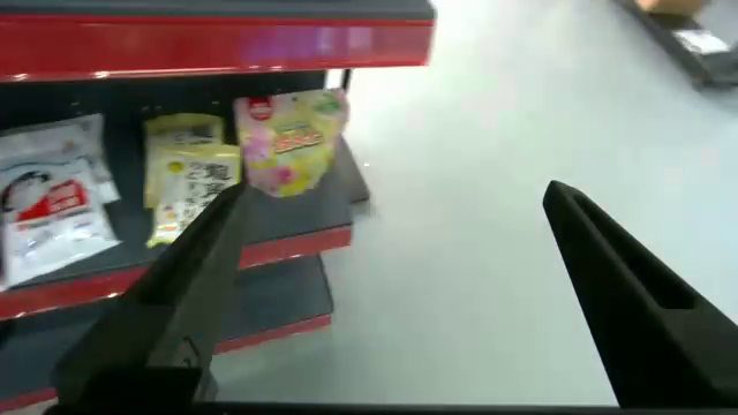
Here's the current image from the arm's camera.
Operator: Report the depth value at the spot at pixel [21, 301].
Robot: The camera is separated from the spot at pixel [21, 301] by 52.3 cm.
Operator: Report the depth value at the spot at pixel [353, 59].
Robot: The camera is separated from the spot at pixel [353, 59] by 32.7 cm.
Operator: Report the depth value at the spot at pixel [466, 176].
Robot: The camera is separated from the spot at pixel [466, 176] by 144.6 cm.
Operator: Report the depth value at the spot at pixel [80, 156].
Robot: The camera is separated from the spot at pixel [80, 156] by 58.1 cm.
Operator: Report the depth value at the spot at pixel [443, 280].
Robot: The camera is separated from the spot at pixel [443, 280] by 121.2 cm.
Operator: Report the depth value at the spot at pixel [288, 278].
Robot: The camera is separated from the spot at pixel [288, 278] by 98.8 cm.
